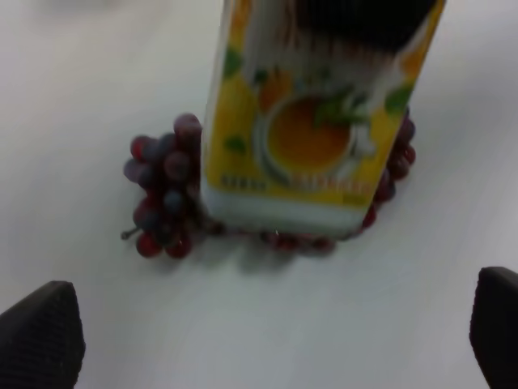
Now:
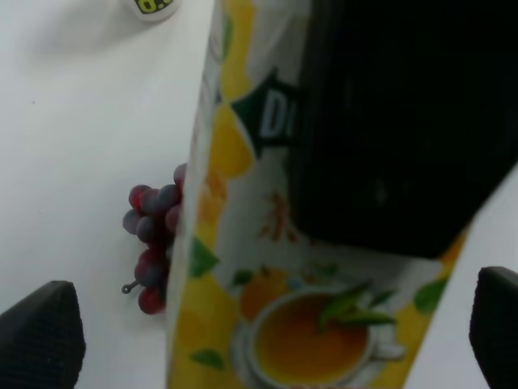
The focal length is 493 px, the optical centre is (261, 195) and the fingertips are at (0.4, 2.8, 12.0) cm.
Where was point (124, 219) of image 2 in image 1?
[124, 167]
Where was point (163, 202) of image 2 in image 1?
[163, 149]
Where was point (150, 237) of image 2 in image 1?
[149, 183]
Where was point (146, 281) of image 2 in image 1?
[145, 225]
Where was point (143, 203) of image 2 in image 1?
[143, 151]
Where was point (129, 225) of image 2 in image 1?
[129, 173]
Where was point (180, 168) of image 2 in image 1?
[179, 117]
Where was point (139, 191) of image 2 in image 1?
[139, 141]
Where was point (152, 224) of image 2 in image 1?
[152, 171]
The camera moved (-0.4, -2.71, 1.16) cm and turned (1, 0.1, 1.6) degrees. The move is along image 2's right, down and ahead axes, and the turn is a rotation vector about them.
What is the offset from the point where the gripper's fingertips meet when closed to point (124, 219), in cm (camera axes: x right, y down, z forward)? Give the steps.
Same point in image 1: (124, 167)
Lens distortion: small
With the camera's turn undone = (124, 167) rotated by (-1, -0.1, -1.6) degrees = (123, 179)
Shift in y = 179 − 219 = -40 px
Pixels from centre = 179 − 195 = -16 px
Depth = (focal length × move down − pixels from centre × move ahead) ÷ shift = (493 × (-2.71) − (-16) × 1.16) ÷ (-40) = (-1336.03 − (-18.56)) ÷ (-40) = -1317.47 ÷ (-40) = 32.9 cm
Right of the camera = (x − centre x) × depth ÷ focal length = (124 − 261) × 32.9 ÷ 493 = -9.1 cm
Down from the camera = (y − centre y) × depth ÷ focal length = (219 − 195) × 32.9 ÷ 493 = 1.6 cm
From the fingertips = (right, down, depth) − fingertips = (-9.1, 1.6, 32.9) − (0.4, 2.8, 12.0) = (-9.5, -1.2, 20.9) cm
Between the fingers? no
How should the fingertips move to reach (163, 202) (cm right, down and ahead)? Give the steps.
Same point in image 1: (163, 149)
Lens distortion: small
With the camera's turn undone = (163, 149) rotated by (-1, -0.1, -1.6) degrees = (161, 160)
Shift in y = 160 − 202 = -42 px
Pixels from centre = 160 − 195 = -35 px
Depth = (focal length × move down − pixels from centre × move ahead) ÷ shift = (493 × (-2.71) − (-35) × 1.16) ÷ (-42) = (-1336.03 − (-40.6)) ÷ (-42) = -1295.43 ÷ (-42) = 30.8 cm
Right of the camera = (x − centre x) × depth ÷ focal length = (163 − 261) × 30.8 ÷ 493 = -6.1 cm
Down from the camera = (y − centre y) × depth ÷ focal length = (202 − 195) × 30.8 ÷ 493 = 0.4 cm
From the fingertips = (right, down, depth) − fingertips = (-6.1, 0.4, 30.8) − (0.4, 2.8, 12.0) = (-6.5, -2.4, 18.8) cm
Between the fingers? no
